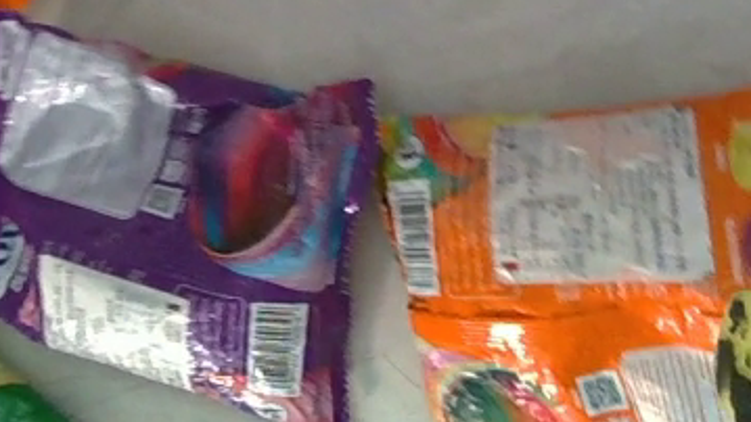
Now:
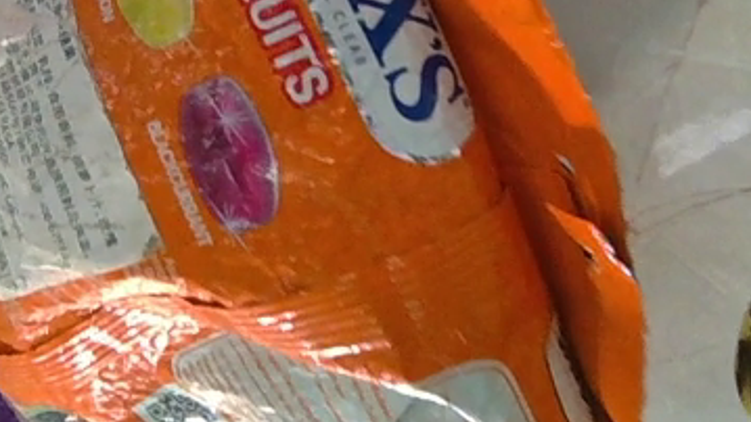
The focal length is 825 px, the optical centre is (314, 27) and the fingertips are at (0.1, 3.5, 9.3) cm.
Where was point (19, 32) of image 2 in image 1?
[653, 155]
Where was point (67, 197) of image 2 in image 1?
[660, 240]
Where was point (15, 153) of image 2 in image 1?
[626, 210]
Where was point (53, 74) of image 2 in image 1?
[675, 180]
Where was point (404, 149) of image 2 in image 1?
out of view
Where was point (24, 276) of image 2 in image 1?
[596, 272]
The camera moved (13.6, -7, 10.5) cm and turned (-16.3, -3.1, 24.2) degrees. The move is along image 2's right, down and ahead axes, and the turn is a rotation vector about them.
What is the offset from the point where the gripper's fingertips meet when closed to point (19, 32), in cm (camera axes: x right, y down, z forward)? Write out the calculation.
In image 1: (653, 155)
Lens distortion: small
Without the rotation = (653, 155) rotated by (16.3, 3.1, -24.2) degrees = (687, -242)
Disparity in x = 687 - 19 = 668 px
Pixels from centre = 687 - 314 = 373 px
Depth = (focal length × move right - pixels from centre × move ahead) / disparity = (825 × 13.6 - 373 × 10.5) / 668 = (11220 - 3916.5) / 668 = 7303.5 / 668 = 10.9 cm
Right of the camera = (x - centre x) × depth / focal length = (19 - 314) × 10.9 / 825 = -3.9 cm
Down from the camera = (y - centre y) × depth / focal length = (32 - 27) × 10.9 / 825 = 0.1 cm
Offset = (right, down, depth) - fingertips = (-3.9, 0.1, 10.9) - (0.1, 3.5, 9.3) = (-4.0, -3.4, 1.6) cm
If I closed now, would that point be between the fingertips? no
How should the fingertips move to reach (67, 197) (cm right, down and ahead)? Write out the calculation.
In image 1: (660, 240)
Lens distortion: small
Without the rotation = (660, 240) rotated by (16.3, 3.1, -24.2) degrees = (719, -162)
Disparity in x = 719 - 67 = 652 px
Pixels from centre = 719 - 314 = 405 px
Depth = (focal length × move right - pixels from centre × move ahead) / disparity = (825 × 13.6 - 405 × 10.5) / 652 = (11220 - 4252.5) / 652 = 6967.5 / 652 = 10.7 cm
Right of the camera = (x - centre x) × depth / focal length = (67 - 314) × 10.7 / 825 = -3.2 cm
Down from the camera = (y - centre y) × depth / focal length = (197 - 27) × 10.7 / 825 = 2.2 cm
Offset = (right, down, depth) - fingertips = (-3.2, 2.2, 10.7) - (0.1, 3.5, 9.3) = (-3.3, -1.3, 1.4) cm
If I closed now, would that point be between the fingertips? no
